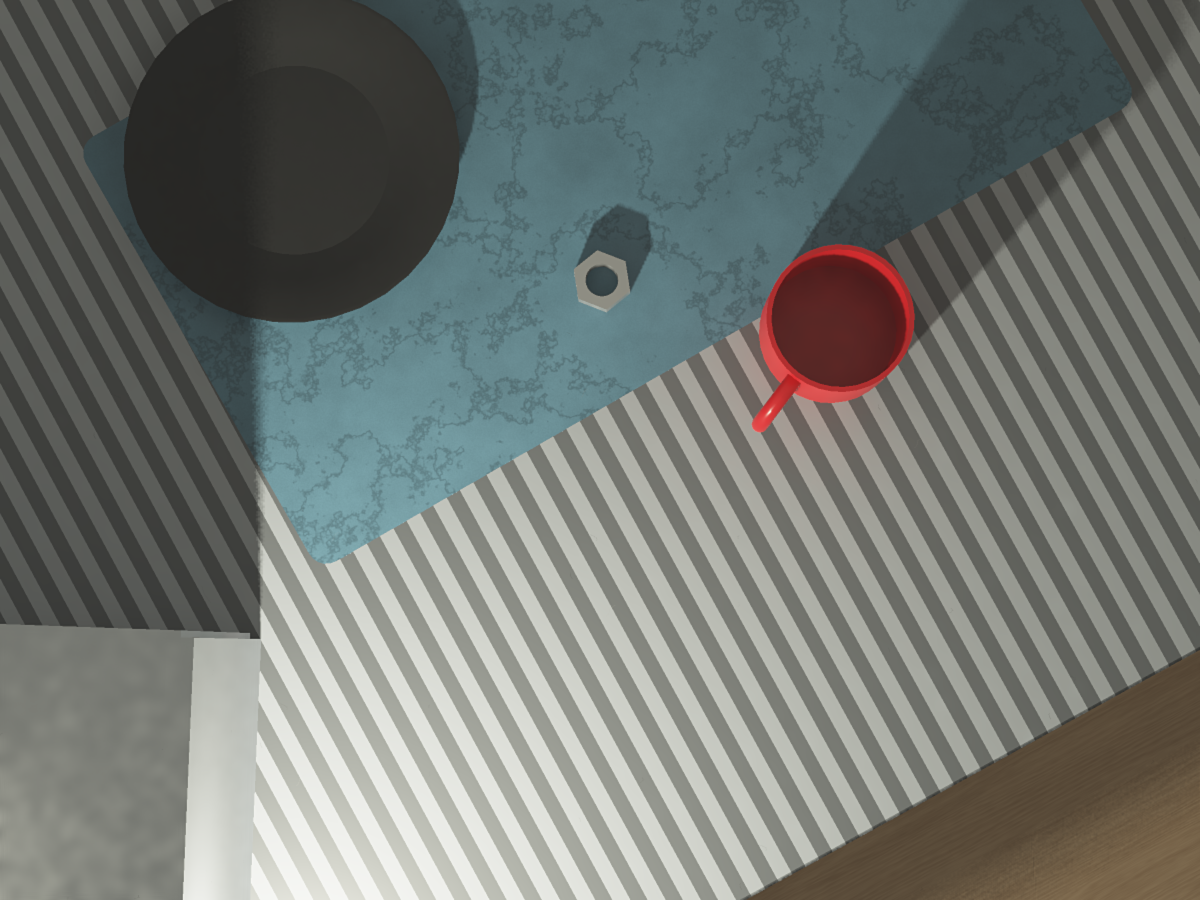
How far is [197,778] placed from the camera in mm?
1786

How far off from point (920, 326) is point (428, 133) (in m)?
0.326

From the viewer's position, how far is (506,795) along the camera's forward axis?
2.095m

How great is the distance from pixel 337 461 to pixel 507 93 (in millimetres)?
252

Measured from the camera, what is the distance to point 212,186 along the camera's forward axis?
211.2cm

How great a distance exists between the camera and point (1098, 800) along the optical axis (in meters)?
3.033

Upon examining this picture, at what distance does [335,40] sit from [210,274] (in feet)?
0.539

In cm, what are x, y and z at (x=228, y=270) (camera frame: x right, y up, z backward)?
(-22.8, 11.0, -210.0)

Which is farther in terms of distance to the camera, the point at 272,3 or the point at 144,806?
the point at 272,3

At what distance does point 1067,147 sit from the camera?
2.119 meters

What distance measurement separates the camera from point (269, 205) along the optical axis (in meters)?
2.111

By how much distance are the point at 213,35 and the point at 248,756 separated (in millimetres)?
443

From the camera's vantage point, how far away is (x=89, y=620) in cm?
210.1

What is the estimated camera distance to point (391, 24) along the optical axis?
2098mm

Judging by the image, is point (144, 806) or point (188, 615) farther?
point (188, 615)

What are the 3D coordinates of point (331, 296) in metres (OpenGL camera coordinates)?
(-0.165, 0.094, -2.094)
